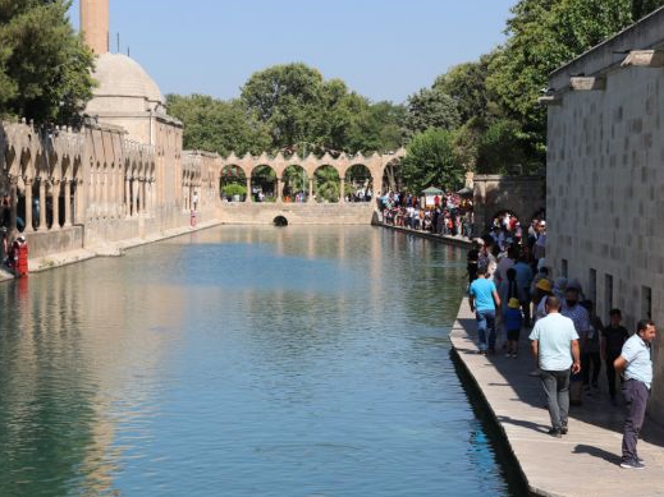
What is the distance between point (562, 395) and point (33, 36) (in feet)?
84.7

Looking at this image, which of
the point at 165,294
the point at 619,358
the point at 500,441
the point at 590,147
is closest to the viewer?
the point at 619,358

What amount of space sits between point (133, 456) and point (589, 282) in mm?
8015

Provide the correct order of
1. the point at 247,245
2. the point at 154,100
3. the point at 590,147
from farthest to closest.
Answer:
the point at 154,100 → the point at 247,245 → the point at 590,147

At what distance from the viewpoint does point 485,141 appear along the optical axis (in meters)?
74.3

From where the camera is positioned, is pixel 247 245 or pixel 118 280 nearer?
pixel 118 280

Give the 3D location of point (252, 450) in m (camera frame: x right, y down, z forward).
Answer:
(-0.86, 2.18, 14.07)

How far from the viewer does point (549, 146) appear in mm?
23191

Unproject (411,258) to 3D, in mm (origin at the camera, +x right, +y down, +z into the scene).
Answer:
(2895, 374, 47732)

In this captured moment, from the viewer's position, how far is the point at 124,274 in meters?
39.4

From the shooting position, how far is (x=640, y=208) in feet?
49.3

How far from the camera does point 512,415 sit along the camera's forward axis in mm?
14604

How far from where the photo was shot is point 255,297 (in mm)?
31982

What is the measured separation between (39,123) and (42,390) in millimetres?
33663

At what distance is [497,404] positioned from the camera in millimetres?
15409

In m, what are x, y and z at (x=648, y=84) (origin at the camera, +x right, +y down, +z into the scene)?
(3.56, -1.84, 14.76)

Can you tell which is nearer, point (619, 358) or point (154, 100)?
point (619, 358)

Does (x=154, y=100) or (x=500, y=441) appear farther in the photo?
(x=154, y=100)

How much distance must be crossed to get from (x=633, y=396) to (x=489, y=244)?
15153 millimetres

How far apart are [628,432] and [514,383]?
5218 millimetres

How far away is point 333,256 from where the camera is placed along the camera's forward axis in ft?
165

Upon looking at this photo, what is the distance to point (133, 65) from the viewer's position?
3072 inches

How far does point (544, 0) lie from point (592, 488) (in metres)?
51.8
